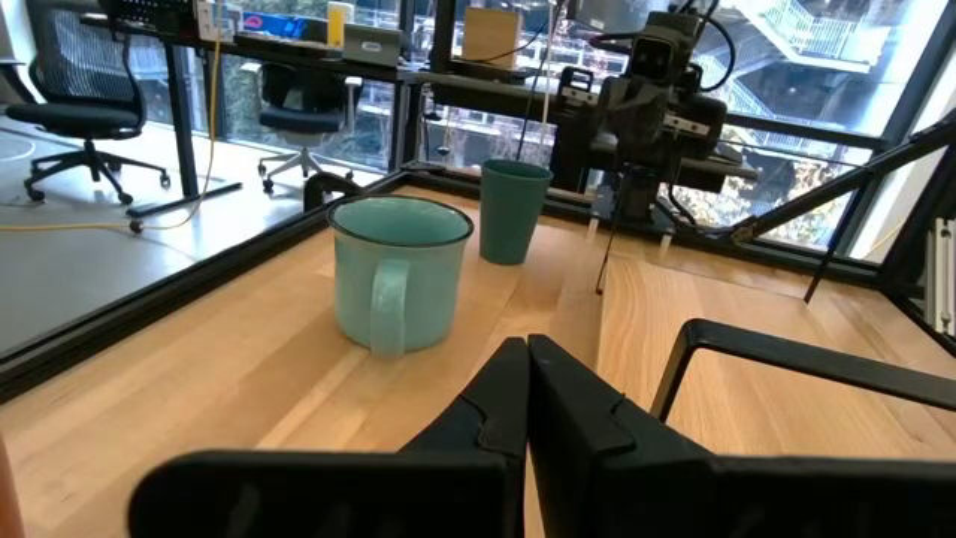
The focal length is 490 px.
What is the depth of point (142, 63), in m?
2.415
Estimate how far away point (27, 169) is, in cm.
248.2
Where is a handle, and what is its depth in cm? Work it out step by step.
Location: (393, 268)
Edges: (386, 353), (391, 261)
Apparent span = √((391 - 386)² + (353 - 261)²) = 92 px
True span ≈ 6.4 cm
Depth = focal length × true span / apparent span = 490 × 6.4 / 92 = 34.1 cm
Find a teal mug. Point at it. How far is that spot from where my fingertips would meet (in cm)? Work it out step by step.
Where the fingertips would meet: pixel (527, 358), depth ≈ 11.0 cm
Teal mug: pixel (393, 304), depth ≈ 32.2 cm
Forward = object depth - fingertip depth = 32.2 - 11.0 = 21.2 cm
Right of the fingertips ≈ -6.9 cm
Down from the fingertips ≈ 0.1 cm
Distance = √(forward² + right² + down²) = √(21.2² + (-6.9)² + 0.1²) = 22.3 cm
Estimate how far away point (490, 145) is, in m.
2.189
